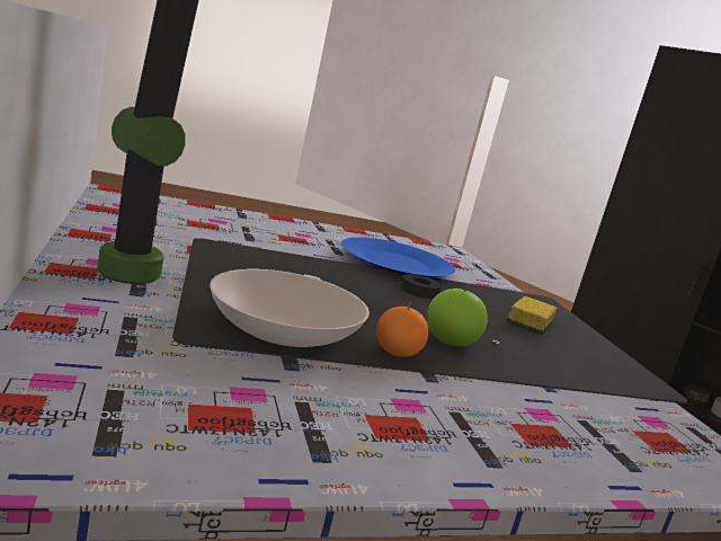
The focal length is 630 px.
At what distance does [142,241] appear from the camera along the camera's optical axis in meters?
0.82

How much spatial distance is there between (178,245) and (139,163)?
0.825 feet

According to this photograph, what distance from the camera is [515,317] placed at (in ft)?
3.31

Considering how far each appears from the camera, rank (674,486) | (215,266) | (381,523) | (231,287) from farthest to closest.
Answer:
(215,266) → (231,287) → (674,486) → (381,523)

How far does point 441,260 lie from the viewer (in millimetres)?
1265

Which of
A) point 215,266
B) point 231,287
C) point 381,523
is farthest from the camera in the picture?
point 215,266

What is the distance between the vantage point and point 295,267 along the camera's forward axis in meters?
1.04

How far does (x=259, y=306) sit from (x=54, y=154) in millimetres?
334

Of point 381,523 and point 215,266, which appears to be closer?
point 381,523

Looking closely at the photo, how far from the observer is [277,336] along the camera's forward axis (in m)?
0.69

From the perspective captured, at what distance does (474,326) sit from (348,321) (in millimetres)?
167

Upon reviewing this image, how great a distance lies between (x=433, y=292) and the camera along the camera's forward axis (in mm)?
1044

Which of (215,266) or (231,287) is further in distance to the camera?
(215,266)

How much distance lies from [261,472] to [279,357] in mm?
216

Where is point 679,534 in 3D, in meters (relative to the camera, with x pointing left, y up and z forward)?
(-1.000, -0.828, 1.922)

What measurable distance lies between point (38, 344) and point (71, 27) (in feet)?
1.44

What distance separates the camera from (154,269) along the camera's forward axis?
0.83 meters

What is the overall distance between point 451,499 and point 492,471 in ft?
0.24

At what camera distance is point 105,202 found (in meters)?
1.17

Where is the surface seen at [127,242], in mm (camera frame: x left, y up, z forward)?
(292, 35, 818)

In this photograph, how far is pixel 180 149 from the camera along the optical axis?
2.654 ft

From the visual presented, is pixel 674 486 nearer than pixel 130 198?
Yes

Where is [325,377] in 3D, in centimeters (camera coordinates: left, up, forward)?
(3.8, -11.5, 68.7)
